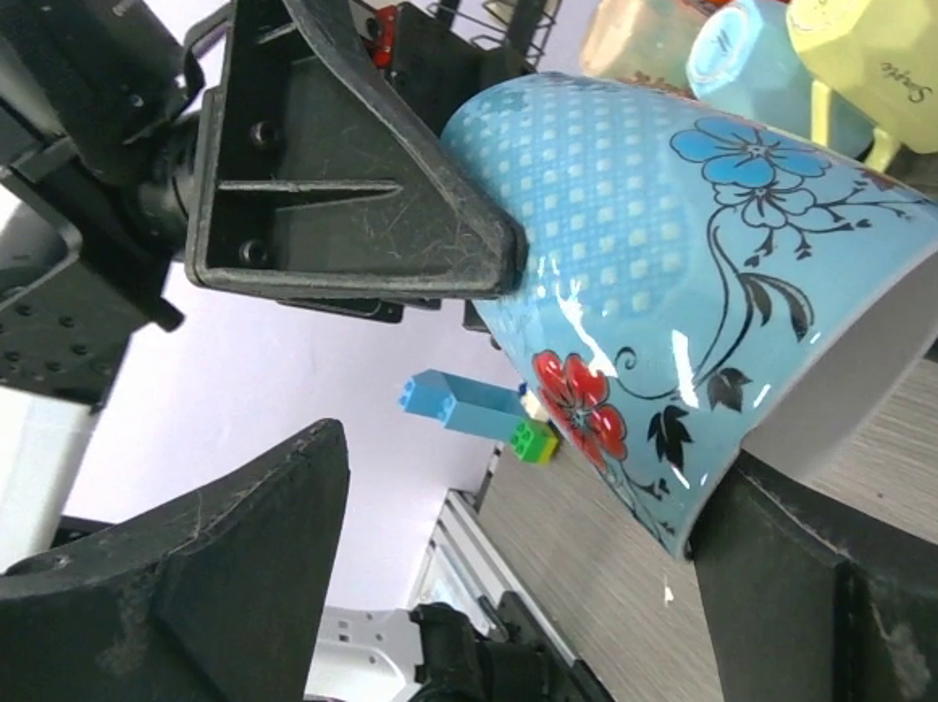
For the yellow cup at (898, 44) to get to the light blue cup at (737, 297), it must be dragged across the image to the left.
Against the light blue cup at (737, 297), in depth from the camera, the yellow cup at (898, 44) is farther.
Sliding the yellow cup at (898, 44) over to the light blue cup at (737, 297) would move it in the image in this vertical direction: down.
